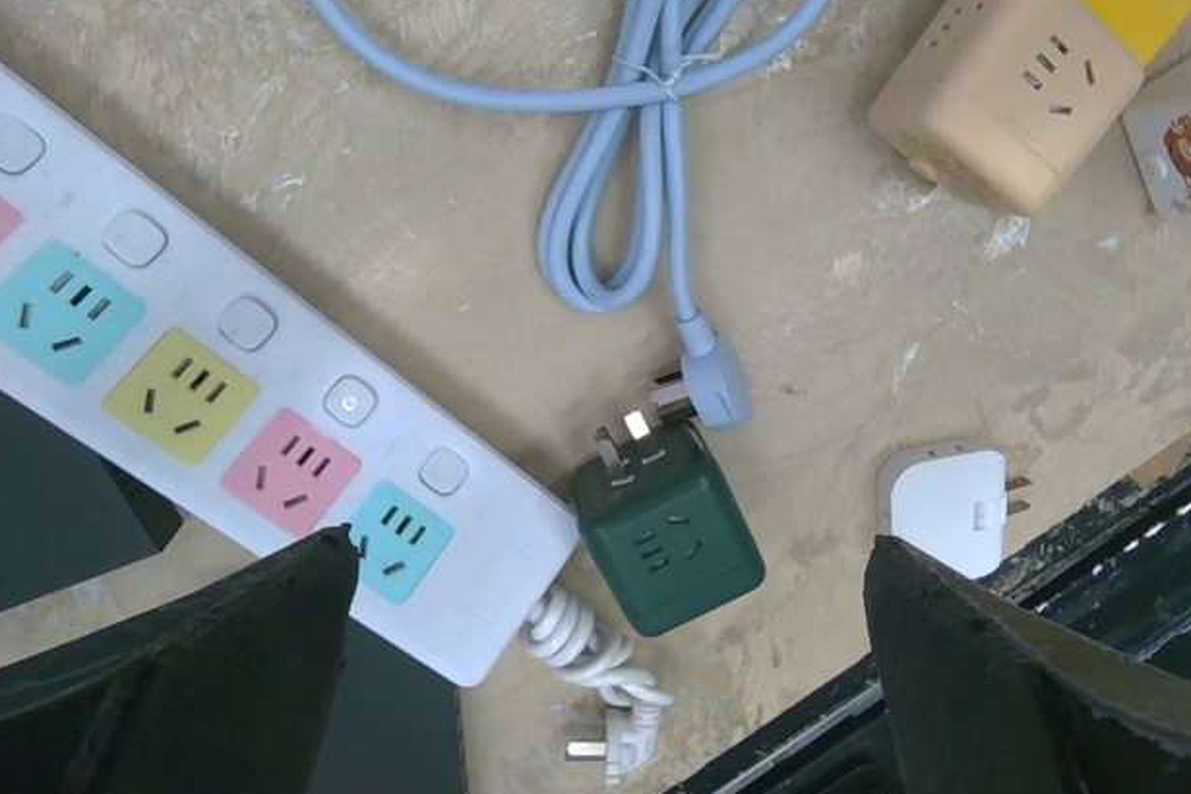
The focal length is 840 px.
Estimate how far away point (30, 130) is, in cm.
25.1
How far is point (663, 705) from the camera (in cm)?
36.2
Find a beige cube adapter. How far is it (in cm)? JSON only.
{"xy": [1015, 80], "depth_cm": 25.9}
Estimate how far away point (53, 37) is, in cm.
27.0
